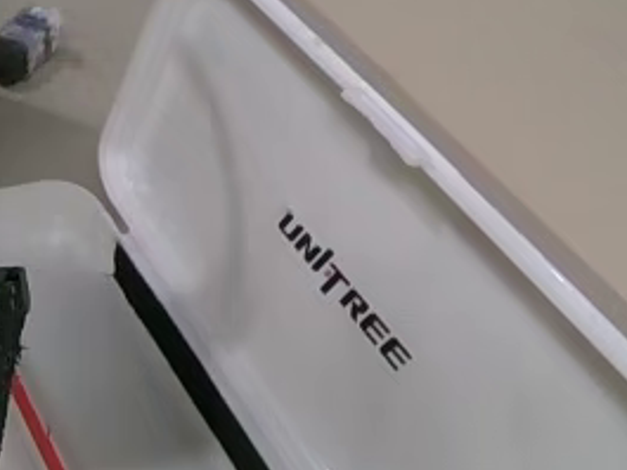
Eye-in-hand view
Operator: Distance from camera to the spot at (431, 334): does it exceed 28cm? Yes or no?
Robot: no
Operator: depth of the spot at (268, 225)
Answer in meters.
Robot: roughly 0.257m
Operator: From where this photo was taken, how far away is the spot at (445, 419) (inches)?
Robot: roughly 8.6in
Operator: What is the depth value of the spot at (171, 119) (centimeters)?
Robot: roughly 28.3cm
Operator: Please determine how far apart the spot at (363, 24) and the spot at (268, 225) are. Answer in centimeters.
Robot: roughly 27.0cm
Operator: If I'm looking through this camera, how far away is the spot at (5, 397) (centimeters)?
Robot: roughly 9.5cm
